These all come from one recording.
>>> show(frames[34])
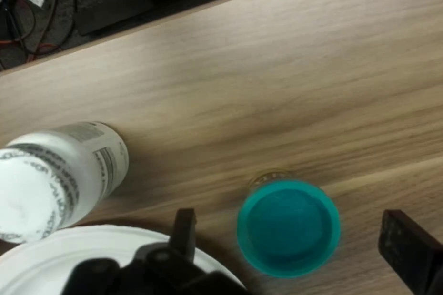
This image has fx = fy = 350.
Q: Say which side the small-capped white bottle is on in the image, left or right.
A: left
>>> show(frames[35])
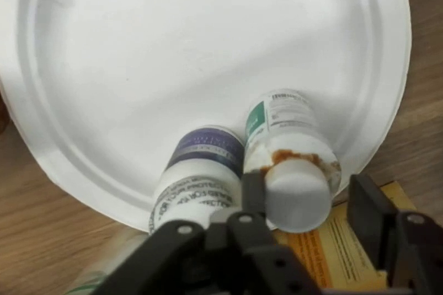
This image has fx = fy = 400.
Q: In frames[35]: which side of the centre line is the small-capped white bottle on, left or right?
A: right
